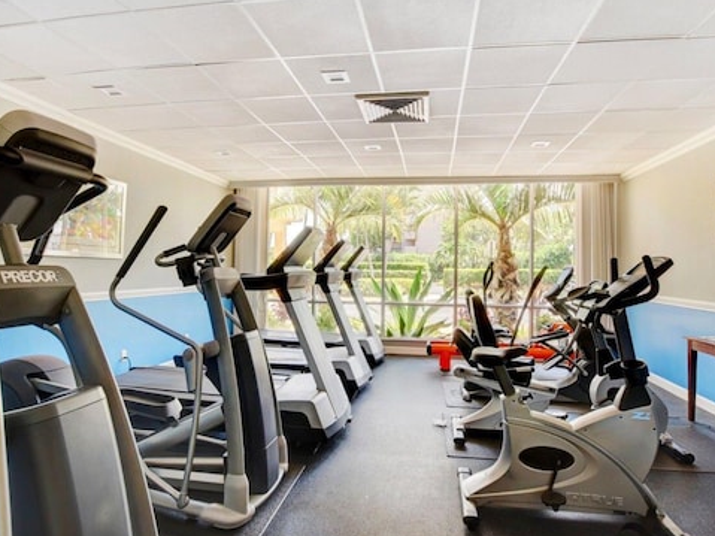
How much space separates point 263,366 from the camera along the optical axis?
8.53ft

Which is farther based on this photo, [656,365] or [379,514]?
[656,365]

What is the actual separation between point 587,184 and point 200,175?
5.21 metres

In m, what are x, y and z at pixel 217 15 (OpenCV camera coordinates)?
(-0.72, -1.30, 2.42)

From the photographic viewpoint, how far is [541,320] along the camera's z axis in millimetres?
6684

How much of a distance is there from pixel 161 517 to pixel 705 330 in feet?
15.0

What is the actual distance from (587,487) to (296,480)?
155cm

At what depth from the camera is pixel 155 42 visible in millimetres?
2717

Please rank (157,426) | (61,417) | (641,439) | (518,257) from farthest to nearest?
(518,257) > (157,426) > (641,439) > (61,417)

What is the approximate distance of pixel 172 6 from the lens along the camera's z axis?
2.34 m

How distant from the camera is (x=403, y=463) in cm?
305

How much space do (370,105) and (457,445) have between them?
2.60 metres

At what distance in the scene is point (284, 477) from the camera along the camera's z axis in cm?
282

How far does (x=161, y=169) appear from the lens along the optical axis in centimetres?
544

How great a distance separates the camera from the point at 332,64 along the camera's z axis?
2981 millimetres

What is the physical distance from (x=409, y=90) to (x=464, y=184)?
11.2ft

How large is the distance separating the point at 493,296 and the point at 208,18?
5.46 metres

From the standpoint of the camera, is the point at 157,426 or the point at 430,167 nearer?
the point at 157,426

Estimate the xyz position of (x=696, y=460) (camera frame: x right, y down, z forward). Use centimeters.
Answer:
(219, 124, 307)

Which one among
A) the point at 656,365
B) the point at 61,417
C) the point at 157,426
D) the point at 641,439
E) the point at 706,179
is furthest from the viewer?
the point at 656,365

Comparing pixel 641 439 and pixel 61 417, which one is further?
pixel 641 439

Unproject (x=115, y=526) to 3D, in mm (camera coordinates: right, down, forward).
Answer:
(-676, 720, 1352)

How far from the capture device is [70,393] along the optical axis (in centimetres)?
136
